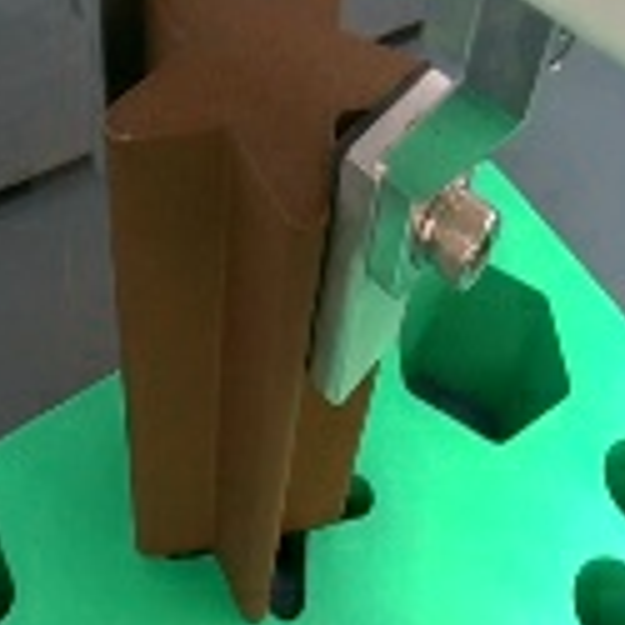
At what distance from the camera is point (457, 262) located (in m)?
0.113

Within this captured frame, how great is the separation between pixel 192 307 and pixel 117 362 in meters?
0.142

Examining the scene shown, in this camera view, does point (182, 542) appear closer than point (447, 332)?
Yes

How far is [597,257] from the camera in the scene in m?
0.336

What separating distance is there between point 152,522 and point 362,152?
93 millimetres

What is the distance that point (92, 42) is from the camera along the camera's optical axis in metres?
0.146

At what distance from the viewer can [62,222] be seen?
1.006ft

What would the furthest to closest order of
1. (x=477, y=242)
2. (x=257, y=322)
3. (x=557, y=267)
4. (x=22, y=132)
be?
(x=22, y=132), (x=557, y=267), (x=257, y=322), (x=477, y=242)

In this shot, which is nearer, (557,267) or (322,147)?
(322,147)

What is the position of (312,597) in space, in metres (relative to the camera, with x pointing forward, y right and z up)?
(0.190, 0.000, -0.052)

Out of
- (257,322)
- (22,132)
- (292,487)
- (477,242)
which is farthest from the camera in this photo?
(22,132)

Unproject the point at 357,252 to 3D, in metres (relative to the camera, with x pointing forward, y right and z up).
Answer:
(0.121, 0.006, 0.007)

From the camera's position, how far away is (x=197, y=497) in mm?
176

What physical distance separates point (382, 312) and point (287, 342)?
16 millimetres

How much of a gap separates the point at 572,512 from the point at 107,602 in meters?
0.121

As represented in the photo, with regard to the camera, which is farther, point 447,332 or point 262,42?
point 447,332

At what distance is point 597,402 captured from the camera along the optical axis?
232mm

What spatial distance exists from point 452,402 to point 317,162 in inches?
6.89

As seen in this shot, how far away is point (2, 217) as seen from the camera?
11.95 inches

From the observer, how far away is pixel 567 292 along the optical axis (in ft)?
0.827

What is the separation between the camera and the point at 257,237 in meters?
0.125

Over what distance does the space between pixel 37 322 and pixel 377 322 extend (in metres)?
0.184

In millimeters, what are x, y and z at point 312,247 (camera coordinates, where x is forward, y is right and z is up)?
(119, 0, 7)
